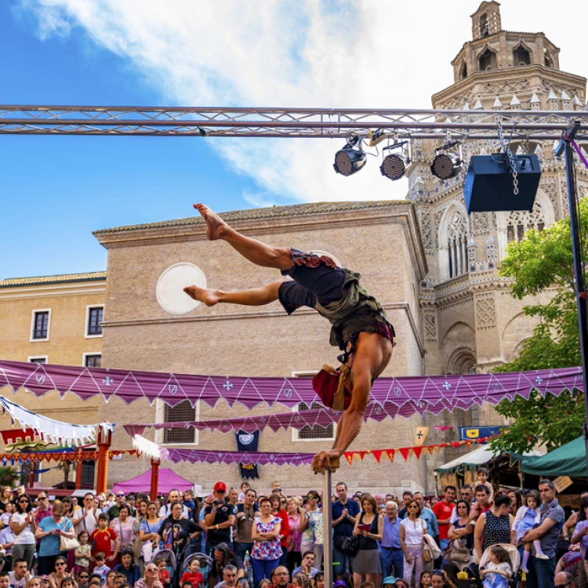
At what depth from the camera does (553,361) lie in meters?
18.8

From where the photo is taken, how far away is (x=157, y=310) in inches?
1040

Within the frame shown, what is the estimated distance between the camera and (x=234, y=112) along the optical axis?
9.45 m

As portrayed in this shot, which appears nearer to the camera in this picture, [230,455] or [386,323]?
[386,323]

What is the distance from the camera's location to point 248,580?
11.4 meters

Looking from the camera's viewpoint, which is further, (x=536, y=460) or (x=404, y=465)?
(x=404, y=465)

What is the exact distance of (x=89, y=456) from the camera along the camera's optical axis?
71.2 ft

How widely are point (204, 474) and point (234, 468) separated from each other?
0.96 metres

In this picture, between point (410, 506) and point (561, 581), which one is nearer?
point (561, 581)

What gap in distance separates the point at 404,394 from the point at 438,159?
4616mm

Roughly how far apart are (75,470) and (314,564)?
834 inches

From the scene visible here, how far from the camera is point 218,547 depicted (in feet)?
35.5

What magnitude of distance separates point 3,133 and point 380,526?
7005 millimetres

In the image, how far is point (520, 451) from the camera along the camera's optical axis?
1786 centimetres

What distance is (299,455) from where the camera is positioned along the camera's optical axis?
835 inches

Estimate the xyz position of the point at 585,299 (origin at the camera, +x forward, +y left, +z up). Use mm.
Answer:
(7496, -2833, -57)

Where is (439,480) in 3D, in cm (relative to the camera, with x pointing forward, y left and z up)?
(2908, -549, -702)

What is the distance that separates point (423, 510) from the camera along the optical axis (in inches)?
424

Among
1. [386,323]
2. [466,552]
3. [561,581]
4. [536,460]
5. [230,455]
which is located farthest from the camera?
[230,455]

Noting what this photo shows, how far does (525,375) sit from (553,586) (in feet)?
15.3

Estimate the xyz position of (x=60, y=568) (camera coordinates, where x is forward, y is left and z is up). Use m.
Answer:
(10.54, 3.19, -3.75)

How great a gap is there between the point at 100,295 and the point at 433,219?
54.1ft

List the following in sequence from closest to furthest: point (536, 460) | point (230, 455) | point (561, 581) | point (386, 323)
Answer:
point (386, 323)
point (561, 581)
point (536, 460)
point (230, 455)
